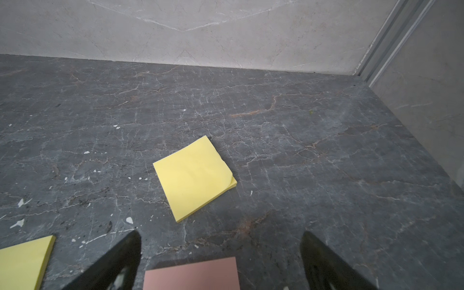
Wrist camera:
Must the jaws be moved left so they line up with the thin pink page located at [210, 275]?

Yes.

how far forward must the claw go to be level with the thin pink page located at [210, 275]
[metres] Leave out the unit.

0.015

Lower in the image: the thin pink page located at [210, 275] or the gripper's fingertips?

The thin pink page located at [210, 275].

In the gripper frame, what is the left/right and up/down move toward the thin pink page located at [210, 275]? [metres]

0.012 left, 0.066 down

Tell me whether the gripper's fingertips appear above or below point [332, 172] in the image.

Below.

